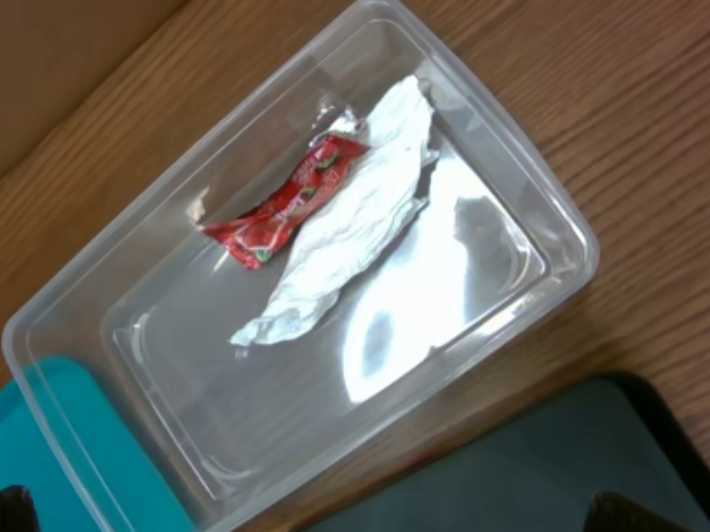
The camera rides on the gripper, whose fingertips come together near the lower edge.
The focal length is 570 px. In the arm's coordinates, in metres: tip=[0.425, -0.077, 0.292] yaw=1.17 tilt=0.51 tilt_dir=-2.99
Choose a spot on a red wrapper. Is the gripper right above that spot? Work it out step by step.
Red wrapper: at (255, 234)
Going straight down, the gripper lands at: (434, 362)
Error right in the picture ≈ -0.119 m
Error up in the picture ≈ 0.088 m
Picture right, in the arm's axes = (cos(yaw), sin(yaw)) = (cos(1.17), sin(1.17)) = (0.390, 0.921)
Picture up, in the arm's axes = (-sin(yaw), cos(yaw)) = (-0.921, 0.390)
Move = error right · picture right + error up · picture up = -0.119 · (0.390, 0.921) + 0.088 · (-0.921, 0.390) = (-0.127, -0.075) m
Goal = tip + move = (0.425, -0.077) + (-0.127, -0.075) = (0.298, -0.152) m
Length of the move = √((-0.127)² + (-0.075)²) = 0.147 m
Lined up (within 0.02 m)? 0.147 ≥ 0.02, so no
